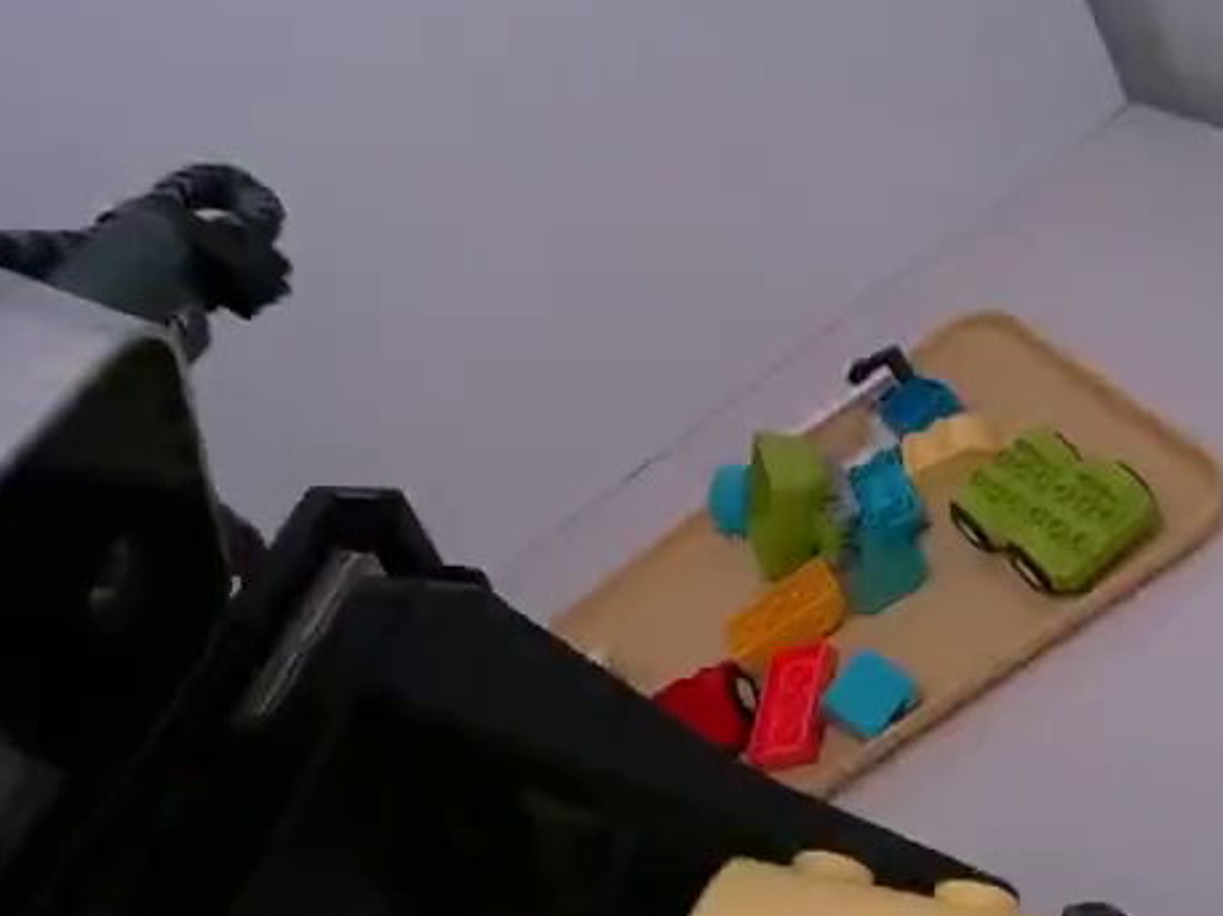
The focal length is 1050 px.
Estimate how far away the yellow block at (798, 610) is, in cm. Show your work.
Physical size ≈ 6.3 cm
Edges: (733, 654), (838, 584)
Size in the image = sqrt((838 - 733)^2 + (654 - 584)^2) = 126 px
Depth = focal length * physical size / size in the image = 1050 * 6.3 / 126 = 52.5 cm
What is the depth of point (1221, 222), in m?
0.573
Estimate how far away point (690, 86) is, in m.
0.672
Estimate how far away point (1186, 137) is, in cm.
65.3
